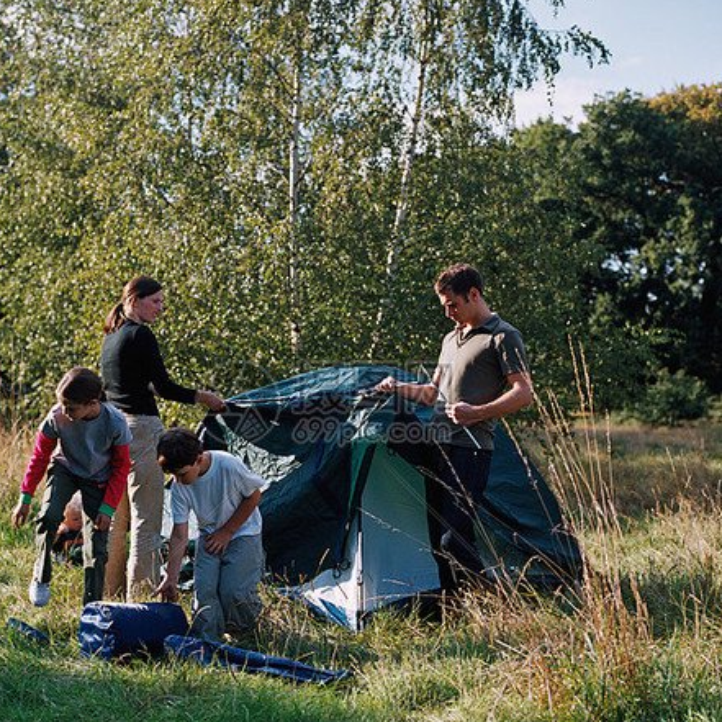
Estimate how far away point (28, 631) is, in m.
3.920
